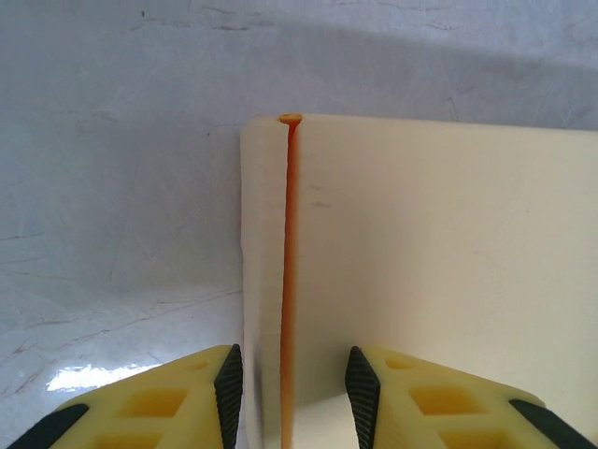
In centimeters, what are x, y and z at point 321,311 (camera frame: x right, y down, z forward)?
(0.6, 2.0, 8.4)

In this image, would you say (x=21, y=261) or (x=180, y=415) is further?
(x=21, y=261)

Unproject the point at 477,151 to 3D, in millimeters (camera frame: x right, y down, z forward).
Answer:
(46, -19, 91)

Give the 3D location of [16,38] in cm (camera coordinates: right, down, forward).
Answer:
(-6.9, -4.6, 9.0)

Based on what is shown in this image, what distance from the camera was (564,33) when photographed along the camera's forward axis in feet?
0.48

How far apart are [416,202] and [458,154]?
0.64 inches

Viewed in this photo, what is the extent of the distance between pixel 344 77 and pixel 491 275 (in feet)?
0.25

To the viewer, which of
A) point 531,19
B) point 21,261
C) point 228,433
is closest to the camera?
point 228,433

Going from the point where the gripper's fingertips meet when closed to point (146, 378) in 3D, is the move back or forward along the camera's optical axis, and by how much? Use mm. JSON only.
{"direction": "back", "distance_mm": 21}

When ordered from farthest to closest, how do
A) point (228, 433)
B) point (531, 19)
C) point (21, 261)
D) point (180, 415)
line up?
point (531, 19)
point (21, 261)
point (228, 433)
point (180, 415)

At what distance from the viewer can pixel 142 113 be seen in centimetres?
10.2

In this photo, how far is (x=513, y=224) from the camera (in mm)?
99

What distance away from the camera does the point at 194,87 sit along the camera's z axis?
4.15 inches

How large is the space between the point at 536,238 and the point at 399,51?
0.242 ft

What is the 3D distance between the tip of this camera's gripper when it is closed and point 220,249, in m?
0.04

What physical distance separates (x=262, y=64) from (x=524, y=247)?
0.09 m

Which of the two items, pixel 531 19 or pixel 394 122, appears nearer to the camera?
pixel 394 122

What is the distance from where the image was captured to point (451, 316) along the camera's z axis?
0.10 m

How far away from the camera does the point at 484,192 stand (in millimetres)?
94

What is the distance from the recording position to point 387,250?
0.09 m

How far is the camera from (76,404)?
0.204 feet

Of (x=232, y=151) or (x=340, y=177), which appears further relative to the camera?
(x=232, y=151)

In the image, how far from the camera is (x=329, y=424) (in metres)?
0.09

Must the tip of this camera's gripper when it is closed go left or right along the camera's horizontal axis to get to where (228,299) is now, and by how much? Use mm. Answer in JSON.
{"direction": "left", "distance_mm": 22}

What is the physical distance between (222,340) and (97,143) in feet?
0.23

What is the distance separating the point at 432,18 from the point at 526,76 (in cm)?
4.9

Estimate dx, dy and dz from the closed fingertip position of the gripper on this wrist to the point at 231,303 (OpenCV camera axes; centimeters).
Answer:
(-2.1, -1.0, 2.8)
